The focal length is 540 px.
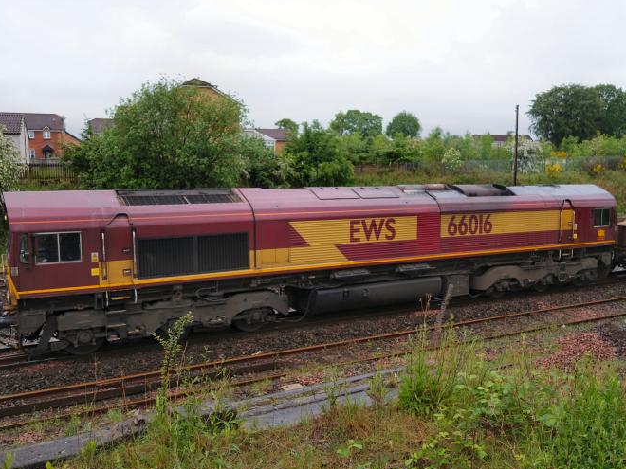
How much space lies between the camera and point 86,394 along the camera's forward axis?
33.8 ft

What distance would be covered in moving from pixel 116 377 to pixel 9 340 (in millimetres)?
4065

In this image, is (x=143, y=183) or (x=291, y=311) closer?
(x=291, y=311)

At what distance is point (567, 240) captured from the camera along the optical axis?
18429 millimetres

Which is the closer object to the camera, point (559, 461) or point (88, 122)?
point (559, 461)

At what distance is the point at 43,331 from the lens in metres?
12.0

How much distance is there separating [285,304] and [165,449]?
802 centimetres

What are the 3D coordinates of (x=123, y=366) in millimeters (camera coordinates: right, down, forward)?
(-4162, 2906, 12165)

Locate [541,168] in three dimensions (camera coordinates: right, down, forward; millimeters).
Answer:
(19032, -5541, 44395)

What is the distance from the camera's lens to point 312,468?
6.31 m

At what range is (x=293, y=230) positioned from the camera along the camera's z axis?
1415 cm

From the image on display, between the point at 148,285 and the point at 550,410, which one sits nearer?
the point at 550,410

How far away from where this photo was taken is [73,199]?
1239 cm

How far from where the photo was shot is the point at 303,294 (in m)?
15.0

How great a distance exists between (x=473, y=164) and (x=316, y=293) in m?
33.3

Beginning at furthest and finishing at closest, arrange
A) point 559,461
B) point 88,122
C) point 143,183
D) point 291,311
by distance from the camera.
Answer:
point 88,122
point 143,183
point 291,311
point 559,461

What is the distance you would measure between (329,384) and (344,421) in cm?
308

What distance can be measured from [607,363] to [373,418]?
5680 millimetres

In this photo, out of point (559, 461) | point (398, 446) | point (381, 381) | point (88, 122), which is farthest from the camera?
point (88, 122)

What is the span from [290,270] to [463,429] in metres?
8.06

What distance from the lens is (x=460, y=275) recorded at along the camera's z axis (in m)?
16.8

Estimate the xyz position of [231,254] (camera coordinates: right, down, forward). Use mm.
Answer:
(-1995, 492, 13501)

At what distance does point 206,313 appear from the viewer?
13.4 m
